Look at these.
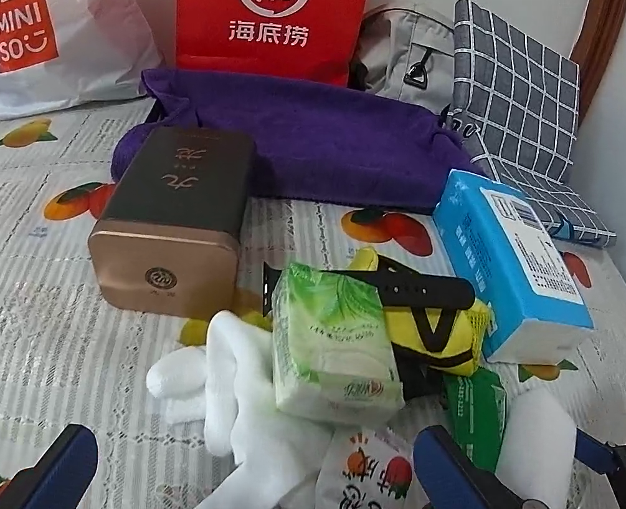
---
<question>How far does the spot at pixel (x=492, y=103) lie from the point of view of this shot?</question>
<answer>0.438 metres</answer>
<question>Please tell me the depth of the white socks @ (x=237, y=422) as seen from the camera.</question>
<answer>0.145 metres</answer>
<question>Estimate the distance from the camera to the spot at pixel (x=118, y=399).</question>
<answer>0.168 metres</answer>
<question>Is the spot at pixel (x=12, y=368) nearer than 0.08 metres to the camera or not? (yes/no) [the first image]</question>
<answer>no</answer>
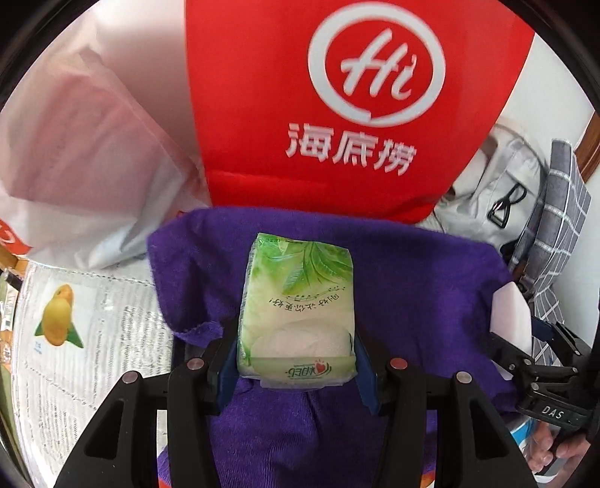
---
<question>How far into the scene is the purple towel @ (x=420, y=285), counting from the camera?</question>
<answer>0.198 metres</answer>
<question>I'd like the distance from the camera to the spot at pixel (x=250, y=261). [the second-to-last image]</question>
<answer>0.261 metres</answer>
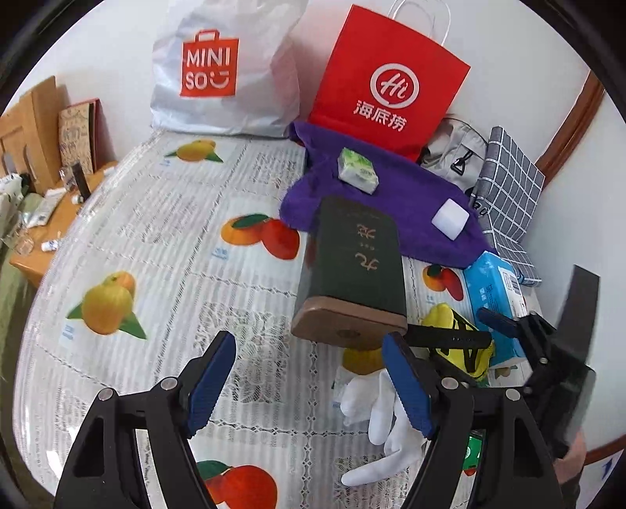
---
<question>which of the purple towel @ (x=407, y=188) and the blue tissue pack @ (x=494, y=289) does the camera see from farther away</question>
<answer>the purple towel</answer>
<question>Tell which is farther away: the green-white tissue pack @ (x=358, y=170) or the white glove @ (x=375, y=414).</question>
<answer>the green-white tissue pack</answer>
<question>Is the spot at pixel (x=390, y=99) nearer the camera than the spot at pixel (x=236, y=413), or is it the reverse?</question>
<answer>the spot at pixel (x=236, y=413)</answer>
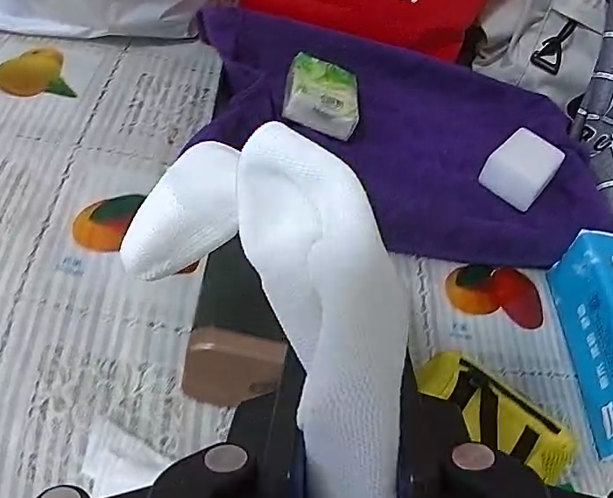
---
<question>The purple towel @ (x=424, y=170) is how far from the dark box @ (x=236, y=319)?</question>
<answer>0.245 metres</answer>
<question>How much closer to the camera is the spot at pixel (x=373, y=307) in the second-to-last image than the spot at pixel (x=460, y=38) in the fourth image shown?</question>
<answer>0.327 metres</answer>
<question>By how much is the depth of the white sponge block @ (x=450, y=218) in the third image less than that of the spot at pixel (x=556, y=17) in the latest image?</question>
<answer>0.147 metres</answer>
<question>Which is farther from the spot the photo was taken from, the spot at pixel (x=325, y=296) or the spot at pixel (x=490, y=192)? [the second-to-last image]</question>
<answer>the spot at pixel (x=490, y=192)</answer>
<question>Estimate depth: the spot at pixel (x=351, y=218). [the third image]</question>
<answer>0.202 metres</answer>
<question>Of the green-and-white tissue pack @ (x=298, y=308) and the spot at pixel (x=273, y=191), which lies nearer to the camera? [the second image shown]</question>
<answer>the green-and-white tissue pack @ (x=298, y=308)</answer>
